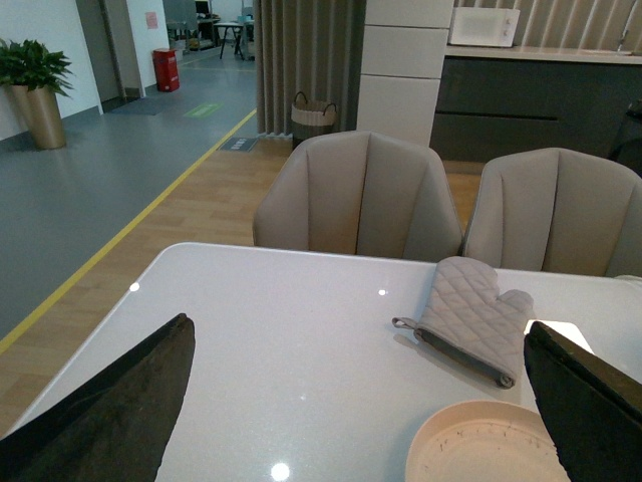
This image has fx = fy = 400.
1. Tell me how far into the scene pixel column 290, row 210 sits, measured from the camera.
Approximately 87.9 cm
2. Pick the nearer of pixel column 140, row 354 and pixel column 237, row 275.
Pixel column 140, row 354
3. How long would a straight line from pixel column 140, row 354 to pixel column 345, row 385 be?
Approximately 46.9 cm
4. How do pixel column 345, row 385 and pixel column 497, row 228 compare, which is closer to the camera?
Pixel column 345, row 385
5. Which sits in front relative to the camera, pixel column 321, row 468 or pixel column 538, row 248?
Pixel column 321, row 468
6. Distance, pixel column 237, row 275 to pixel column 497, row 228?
Approximately 53.8 cm
